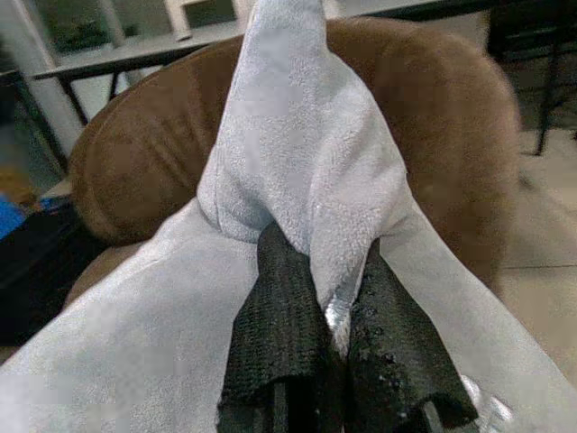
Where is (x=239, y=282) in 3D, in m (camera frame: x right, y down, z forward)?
(-0.013, 0.020, 0.103)

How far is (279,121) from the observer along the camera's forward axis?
0.315ft

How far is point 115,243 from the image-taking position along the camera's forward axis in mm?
831

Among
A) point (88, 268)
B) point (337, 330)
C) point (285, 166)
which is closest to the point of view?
point (337, 330)

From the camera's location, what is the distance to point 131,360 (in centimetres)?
8.9

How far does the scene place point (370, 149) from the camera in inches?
3.71

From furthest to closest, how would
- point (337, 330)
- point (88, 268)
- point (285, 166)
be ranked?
point (88, 268), point (285, 166), point (337, 330)

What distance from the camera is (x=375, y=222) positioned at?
7.6 centimetres

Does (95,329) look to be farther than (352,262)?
Yes

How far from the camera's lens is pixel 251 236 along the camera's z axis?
10.9 centimetres

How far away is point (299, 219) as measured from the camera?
0.082 metres

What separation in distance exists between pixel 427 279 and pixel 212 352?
0.065 metres

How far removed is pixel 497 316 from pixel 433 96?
0.484 metres

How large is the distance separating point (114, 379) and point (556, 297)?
1.139m

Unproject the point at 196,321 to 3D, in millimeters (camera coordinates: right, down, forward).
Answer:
(-24, 28, 96)

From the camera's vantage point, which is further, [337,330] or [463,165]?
[463,165]

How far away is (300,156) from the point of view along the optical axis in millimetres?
91

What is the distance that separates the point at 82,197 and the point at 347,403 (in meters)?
0.855

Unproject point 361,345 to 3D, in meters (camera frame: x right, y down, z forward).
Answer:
(0.012, 0.021, 0.059)

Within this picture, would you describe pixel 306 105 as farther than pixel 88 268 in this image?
No

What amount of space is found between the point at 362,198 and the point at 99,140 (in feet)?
2.737

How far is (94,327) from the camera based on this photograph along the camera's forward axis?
97mm

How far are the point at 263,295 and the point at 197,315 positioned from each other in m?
0.040
